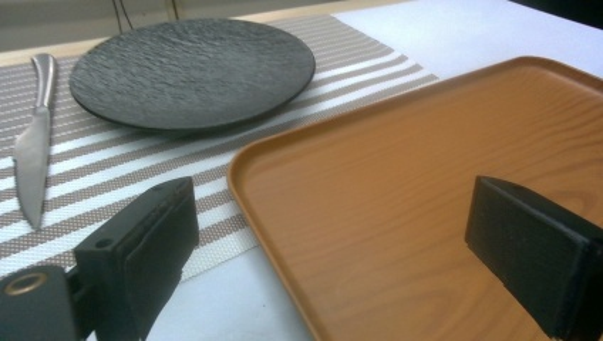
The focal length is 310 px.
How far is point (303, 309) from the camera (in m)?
0.143
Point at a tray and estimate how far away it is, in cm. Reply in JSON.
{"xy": [427, 185], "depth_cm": 21.1}
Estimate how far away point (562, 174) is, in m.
0.228
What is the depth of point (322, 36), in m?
0.374
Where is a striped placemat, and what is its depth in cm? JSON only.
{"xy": [128, 171], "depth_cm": 20.7}
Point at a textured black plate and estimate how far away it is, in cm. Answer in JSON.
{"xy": [192, 70], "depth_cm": 29.1}
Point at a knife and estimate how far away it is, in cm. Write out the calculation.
Pixel: (31, 142)
Endpoints: (16, 138), (50, 142)
Size in pixels = √((50 − 16)² + (142 − 138)²) = 34 px
Physical size ≈ 2.5 cm
Distance from the camera = focal length × physical size ÷ size in pixels = 310 × 2.5 ÷ 34 = 22.8 cm
